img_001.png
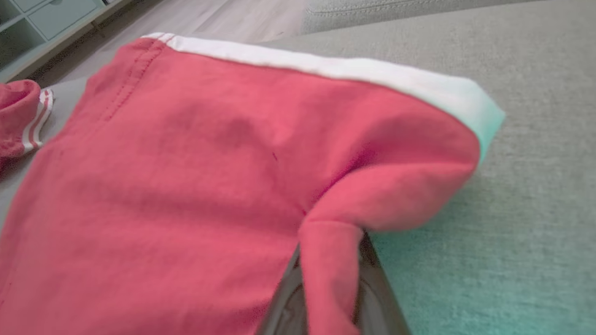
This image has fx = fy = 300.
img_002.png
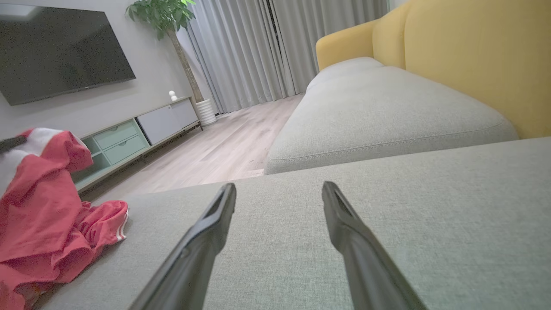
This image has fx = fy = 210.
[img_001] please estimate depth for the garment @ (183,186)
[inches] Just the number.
4.2
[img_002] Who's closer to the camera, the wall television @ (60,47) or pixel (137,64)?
wall television @ (60,47)
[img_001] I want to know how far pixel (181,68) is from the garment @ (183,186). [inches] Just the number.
2.4
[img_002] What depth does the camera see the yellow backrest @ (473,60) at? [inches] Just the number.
21.4
